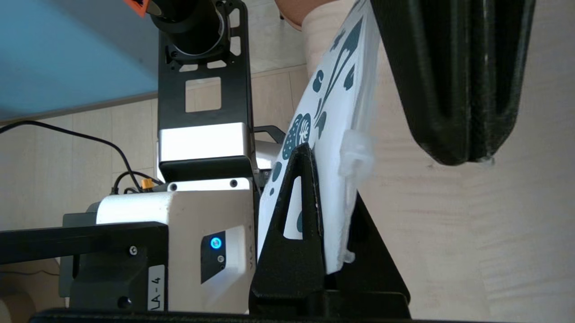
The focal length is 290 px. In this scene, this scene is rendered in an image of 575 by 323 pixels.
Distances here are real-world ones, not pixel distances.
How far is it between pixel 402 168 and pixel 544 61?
0.173 meters

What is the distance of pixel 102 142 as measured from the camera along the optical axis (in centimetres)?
135.0

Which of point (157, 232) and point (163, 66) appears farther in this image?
point (163, 66)

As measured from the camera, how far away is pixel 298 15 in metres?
0.696

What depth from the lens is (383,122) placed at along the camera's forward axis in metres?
0.298

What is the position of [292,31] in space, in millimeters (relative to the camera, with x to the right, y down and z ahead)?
(21, -564, 1245)

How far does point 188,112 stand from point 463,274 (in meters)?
0.427

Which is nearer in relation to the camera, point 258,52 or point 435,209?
point 435,209

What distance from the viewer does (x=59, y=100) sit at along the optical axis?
131.9cm

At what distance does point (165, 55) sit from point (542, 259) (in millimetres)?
570

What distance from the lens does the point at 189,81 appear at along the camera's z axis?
1.602ft

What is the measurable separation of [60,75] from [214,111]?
1.016 m

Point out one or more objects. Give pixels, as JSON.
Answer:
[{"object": "slider", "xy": [357, 150]}, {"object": "bag", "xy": [333, 148]}]

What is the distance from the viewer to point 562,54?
27.6 cm

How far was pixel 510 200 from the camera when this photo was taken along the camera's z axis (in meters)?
0.266

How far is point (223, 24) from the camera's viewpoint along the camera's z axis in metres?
0.468

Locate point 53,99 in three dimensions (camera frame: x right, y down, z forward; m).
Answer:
(-1.070, -0.283, 1.313)

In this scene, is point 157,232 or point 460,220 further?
point 460,220
